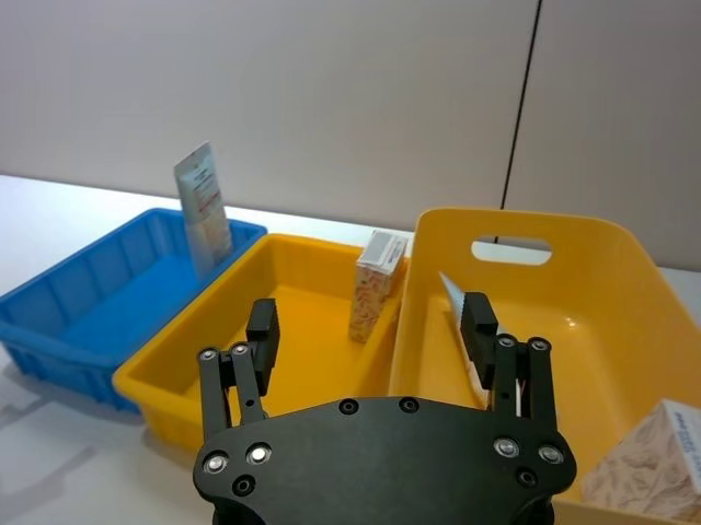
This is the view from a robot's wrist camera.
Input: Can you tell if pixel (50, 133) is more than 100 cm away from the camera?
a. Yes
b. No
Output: b
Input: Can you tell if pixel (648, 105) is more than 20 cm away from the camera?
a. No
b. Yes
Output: b
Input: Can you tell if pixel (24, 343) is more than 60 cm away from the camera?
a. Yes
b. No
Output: b
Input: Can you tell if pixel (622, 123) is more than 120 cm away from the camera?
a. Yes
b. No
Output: b
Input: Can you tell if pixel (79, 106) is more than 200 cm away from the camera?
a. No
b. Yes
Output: a
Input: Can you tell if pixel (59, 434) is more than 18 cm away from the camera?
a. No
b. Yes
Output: b
